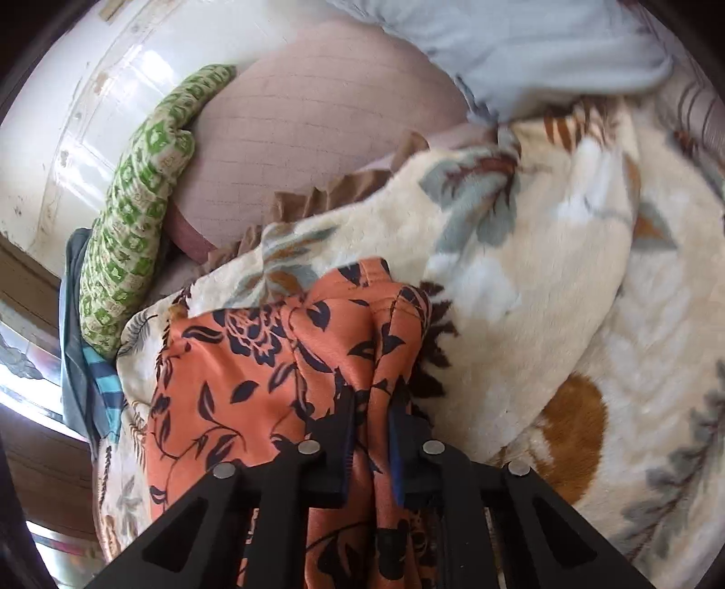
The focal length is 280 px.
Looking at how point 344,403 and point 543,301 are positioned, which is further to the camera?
point 543,301

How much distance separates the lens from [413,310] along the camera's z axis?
13.1 cm

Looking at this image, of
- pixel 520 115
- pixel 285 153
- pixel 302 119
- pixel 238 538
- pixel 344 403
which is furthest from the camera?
pixel 285 153

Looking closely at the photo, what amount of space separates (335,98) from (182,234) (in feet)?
1.09

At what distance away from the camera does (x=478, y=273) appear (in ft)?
0.52

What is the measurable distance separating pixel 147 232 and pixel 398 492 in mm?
477

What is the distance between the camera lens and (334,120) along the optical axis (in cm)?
28.3

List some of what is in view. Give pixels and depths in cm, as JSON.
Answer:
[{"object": "pillow", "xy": [135, 253], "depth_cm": 33.1}]

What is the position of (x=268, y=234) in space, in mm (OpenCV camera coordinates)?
(-102, -86, 263)

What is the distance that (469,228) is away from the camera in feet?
0.54

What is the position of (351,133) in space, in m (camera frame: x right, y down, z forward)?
(-0.020, -0.237, 0.298)

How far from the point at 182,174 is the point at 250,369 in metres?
0.36

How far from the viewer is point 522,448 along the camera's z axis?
0.390 ft

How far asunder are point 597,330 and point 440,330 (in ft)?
0.32

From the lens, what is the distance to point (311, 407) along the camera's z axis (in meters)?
0.13

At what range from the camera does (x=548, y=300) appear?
0.443 feet

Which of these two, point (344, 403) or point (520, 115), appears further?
point (520, 115)

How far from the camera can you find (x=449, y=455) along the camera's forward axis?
0.07 m
